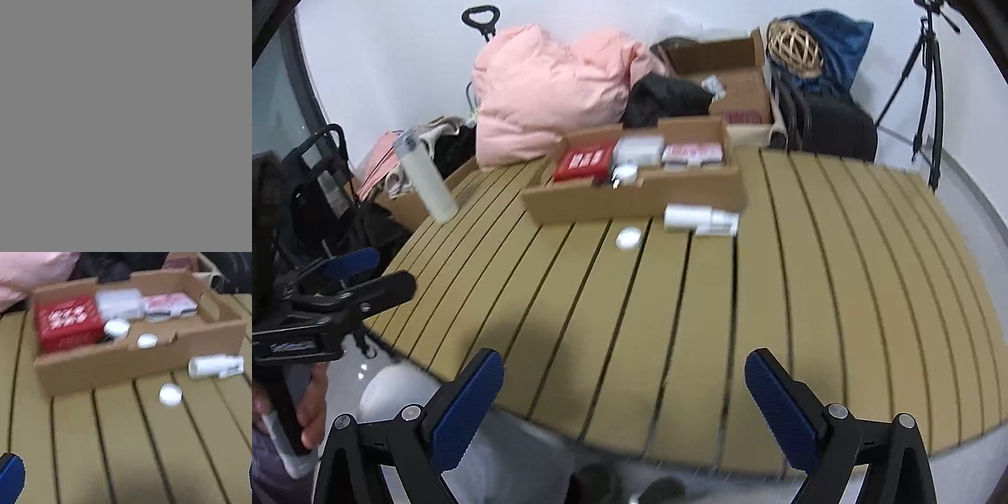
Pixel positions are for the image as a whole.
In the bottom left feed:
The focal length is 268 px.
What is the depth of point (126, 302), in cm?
44.8
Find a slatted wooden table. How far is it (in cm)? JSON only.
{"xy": [120, 457], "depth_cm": 29.0}
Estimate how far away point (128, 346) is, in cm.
32.5
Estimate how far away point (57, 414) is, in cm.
33.0
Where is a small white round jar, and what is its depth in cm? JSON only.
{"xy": [169, 395], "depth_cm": 34.7}
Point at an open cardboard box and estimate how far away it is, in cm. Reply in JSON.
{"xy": [138, 363], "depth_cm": 35.0}
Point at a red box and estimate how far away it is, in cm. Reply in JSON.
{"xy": [68, 322], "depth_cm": 41.6}
